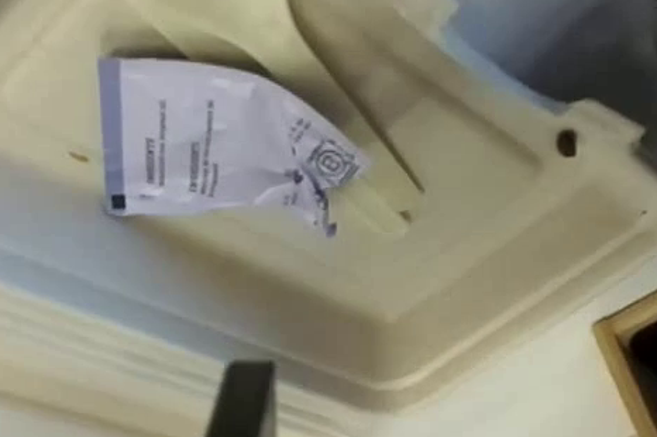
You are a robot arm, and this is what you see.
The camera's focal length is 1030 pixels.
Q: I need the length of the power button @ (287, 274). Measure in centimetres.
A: No power button visible.
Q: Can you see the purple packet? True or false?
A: True.
